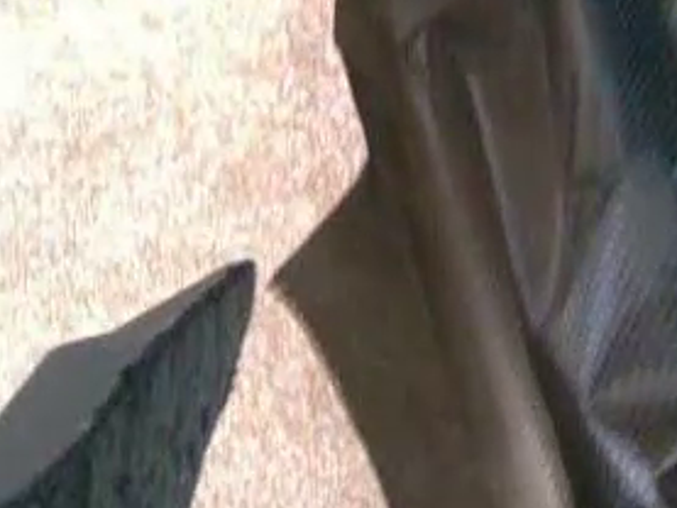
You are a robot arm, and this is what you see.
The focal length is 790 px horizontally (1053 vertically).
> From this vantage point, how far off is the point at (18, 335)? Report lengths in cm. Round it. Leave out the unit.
35
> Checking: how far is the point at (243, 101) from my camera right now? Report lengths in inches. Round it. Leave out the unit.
15
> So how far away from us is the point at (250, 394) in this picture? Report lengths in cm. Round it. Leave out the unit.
34
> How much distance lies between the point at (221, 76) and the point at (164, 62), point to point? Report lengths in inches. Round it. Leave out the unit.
1
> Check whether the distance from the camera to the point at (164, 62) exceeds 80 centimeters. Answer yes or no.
no
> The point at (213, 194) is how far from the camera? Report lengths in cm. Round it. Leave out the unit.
37
